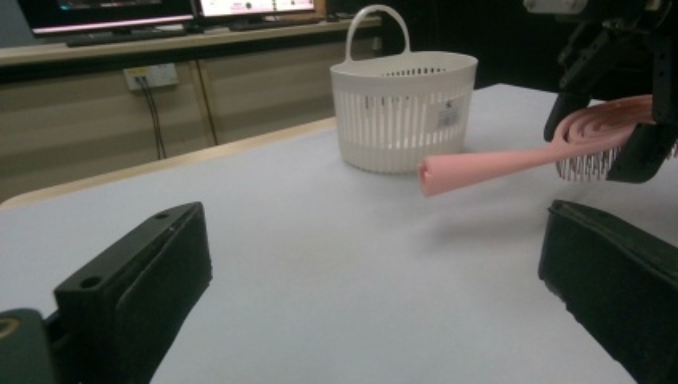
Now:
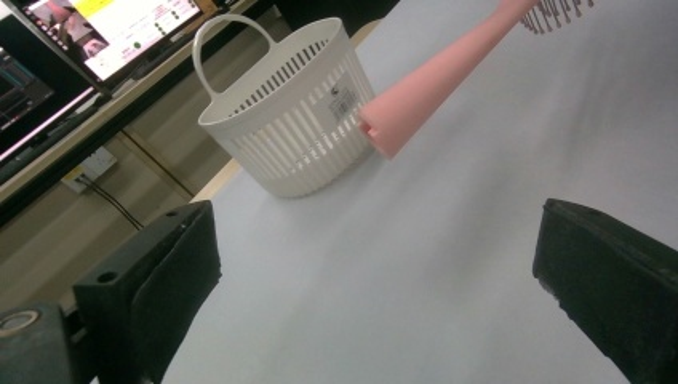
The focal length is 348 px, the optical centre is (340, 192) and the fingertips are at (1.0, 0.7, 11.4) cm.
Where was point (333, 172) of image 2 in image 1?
[409, 165]
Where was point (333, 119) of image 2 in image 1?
[435, 124]
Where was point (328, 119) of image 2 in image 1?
[432, 122]
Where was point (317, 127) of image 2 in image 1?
[422, 123]
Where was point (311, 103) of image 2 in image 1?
[430, 101]
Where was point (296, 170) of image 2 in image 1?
[384, 148]
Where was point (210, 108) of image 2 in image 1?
[342, 65]
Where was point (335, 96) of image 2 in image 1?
[446, 108]
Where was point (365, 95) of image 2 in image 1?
[462, 125]
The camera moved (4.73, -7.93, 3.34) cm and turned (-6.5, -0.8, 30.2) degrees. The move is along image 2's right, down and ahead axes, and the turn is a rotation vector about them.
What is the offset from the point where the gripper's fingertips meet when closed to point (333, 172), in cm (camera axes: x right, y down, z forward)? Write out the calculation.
Match in image 1: (409, 165)
Lens distortion: small
With the camera's turn undone = (409, 165) rotated by (6.5, 0.8, -30.2) degrees = (381, 93)
Shift in y = 93 - 172 = -79 px
Pixels from centre = 93 - 192 = -99 px
Depth = (focal length * move down - pixels from centre * move ahead) / shift = (348 * (-7.93) - (-99) * 3.34) / (-79) = (-2759.64 - (-330.66)) / (-79) = -2428.98 / (-79) = 30.7 cm
Right of the camera = (x - centre x) * depth / focal length = (333 - 340) * 30.7 / 348 = -0.6 cm
Down from the camera = (y - centre y) * depth / focal length = (172 - 192) * 30.7 / 348 = -1.8 cm
From the fingertips = (right, down, depth) - fingertips = (-0.6, -1.8, 30.7) - (1.0, 0.7, 11.4) = (-1.6, -2.5, 19.3) cm
Would closing now pinch that exact spot? no
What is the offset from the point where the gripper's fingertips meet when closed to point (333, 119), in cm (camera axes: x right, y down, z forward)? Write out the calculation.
Match in image 1: (435, 124)
Lens distortion: small
With the camera's turn undone = (435, 124) rotated by (6.5, 0.8, -30.2) degrees = (384, 41)
Shift in y = 41 - 119 = -78 px
Pixels from centre = 41 - 192 = -151 px
Depth = (focal length * move down - pixels from centre * move ahead) / shift = (348 * (-7.93) - (-151) * 3.34) / (-78) = (-2759.64 - (-504.34)) / (-78) = -2255.3 / (-78) = 28.9 cm
Right of the camera = (x - centre x) * depth / focal length = (333 - 340) * 28.9 / 348 = -0.6 cm
Down from the camera = (y - centre y) * depth / focal length = (119 - 192) * 28.9 / 348 = -6.1 cm
From the fingertips = (right, down, depth) - fingertips = (-0.6, -6.1, 28.9) - (1.0, 0.7, 11.4) = (-1.6, -6.8, 17.5) cm
Would closing now pinch that exact spot? no
